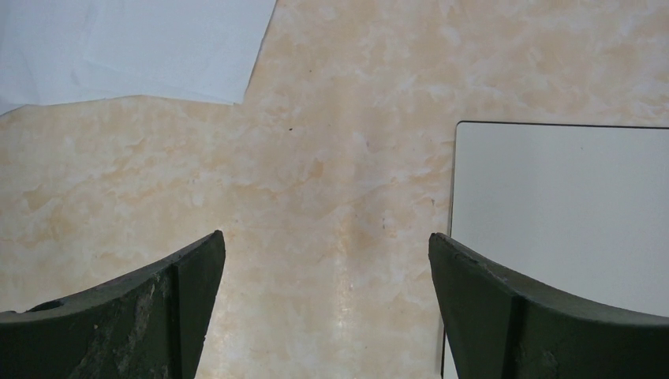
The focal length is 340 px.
i need the depth for the surface at (412, 324)
Answer in cm. Just the number. Answer: 31.7
i need the depth for the surface at (87, 105)
Answer in cm. Just the number. Answer: 40.7
i need the depth for the surface at (518, 249)
Answer in cm. Just the number. Answer: 30.6
i need the depth for the surface at (397, 362)
Answer in cm. Just the number. Answer: 31.7
i need the depth for the surface at (424, 363)
Answer in cm. Just the number. Answer: 31.2
